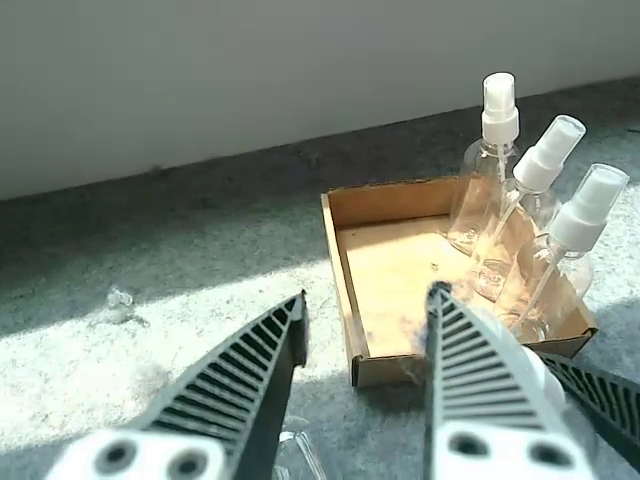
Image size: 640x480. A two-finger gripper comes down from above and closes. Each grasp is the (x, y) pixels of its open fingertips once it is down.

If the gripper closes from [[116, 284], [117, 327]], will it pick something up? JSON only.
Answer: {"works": true}

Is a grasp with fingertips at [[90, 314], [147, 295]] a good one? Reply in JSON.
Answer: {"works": true}

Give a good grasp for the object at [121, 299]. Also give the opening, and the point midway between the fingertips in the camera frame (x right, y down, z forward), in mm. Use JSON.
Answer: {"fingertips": [[106, 330], [135, 279]], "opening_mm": 47, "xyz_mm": [-153, 49, 348]}

